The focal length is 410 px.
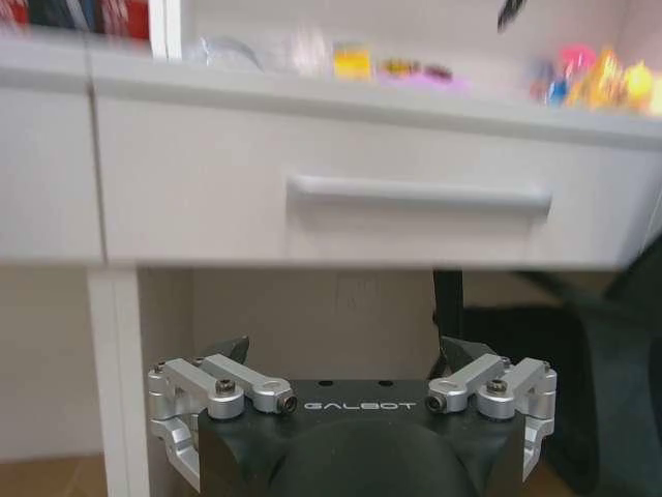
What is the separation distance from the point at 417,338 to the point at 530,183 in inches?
25.04

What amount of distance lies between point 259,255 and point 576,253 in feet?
1.02

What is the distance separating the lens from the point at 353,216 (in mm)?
328

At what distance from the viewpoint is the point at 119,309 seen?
0.33m

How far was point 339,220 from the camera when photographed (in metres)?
0.33

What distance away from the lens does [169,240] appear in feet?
0.99

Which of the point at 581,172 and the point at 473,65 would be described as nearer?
the point at 581,172

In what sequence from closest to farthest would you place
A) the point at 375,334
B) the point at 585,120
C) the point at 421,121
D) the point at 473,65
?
1. the point at 421,121
2. the point at 585,120
3. the point at 473,65
4. the point at 375,334

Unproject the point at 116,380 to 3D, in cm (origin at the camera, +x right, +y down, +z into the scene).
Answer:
(-17.4, 10.7, 33.5)

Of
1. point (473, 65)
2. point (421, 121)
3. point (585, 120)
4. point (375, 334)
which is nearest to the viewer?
point (421, 121)

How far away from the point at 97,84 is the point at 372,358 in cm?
80.1

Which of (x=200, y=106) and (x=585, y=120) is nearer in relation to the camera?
(x=200, y=106)

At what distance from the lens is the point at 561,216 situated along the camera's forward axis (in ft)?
1.24

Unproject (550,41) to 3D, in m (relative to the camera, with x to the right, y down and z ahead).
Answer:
(0.433, -0.402, 0.769)

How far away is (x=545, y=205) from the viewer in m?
0.36

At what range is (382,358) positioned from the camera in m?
0.94

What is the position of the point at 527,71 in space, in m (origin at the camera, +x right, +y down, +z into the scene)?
(0.389, -0.347, 0.774)

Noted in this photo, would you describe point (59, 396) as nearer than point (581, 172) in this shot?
No

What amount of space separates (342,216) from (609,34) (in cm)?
83.1

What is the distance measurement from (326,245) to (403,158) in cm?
9.4

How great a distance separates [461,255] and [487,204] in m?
0.05

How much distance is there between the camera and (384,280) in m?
0.89

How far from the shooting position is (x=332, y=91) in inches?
11.54
